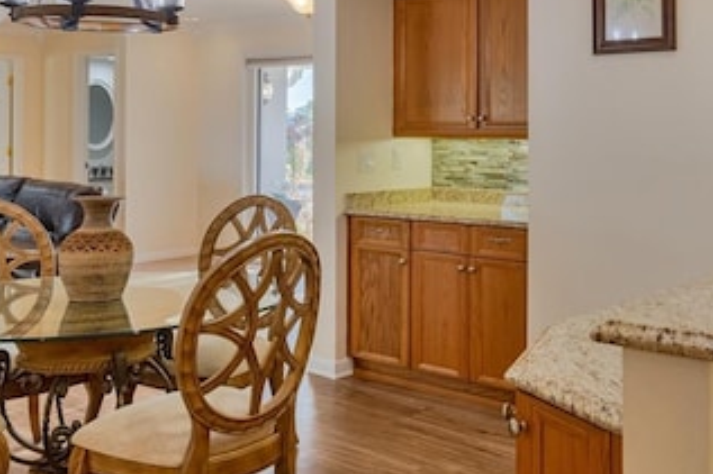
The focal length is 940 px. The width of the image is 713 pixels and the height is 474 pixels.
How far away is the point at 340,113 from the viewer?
4.87m

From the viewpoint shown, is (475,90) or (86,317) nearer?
(86,317)

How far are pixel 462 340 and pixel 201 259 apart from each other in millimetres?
1481

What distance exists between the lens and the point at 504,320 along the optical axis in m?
4.37

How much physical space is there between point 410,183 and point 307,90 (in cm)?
349

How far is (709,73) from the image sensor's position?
3.59 meters

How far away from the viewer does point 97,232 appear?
3.05 meters

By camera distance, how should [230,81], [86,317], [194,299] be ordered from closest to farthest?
[194,299] < [86,317] < [230,81]

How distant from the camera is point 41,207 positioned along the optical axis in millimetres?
5991

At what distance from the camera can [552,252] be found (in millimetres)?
4085

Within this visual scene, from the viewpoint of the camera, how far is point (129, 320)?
2.80 metres

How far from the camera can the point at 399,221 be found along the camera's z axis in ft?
15.5

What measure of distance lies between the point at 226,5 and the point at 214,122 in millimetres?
1549

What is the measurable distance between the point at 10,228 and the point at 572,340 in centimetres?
241

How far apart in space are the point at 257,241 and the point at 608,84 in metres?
2.09

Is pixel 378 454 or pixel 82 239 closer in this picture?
pixel 82 239

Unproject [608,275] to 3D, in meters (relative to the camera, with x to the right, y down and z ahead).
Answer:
(1.05, 0.16, 3.93)

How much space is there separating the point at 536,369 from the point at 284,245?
2.71ft

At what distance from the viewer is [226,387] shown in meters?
2.94

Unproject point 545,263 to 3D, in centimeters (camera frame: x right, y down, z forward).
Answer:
(82, 12, 411)

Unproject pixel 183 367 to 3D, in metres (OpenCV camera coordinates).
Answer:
(-0.42, 0.32, 2.34)

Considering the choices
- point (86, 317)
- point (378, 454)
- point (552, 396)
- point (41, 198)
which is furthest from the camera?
point (41, 198)
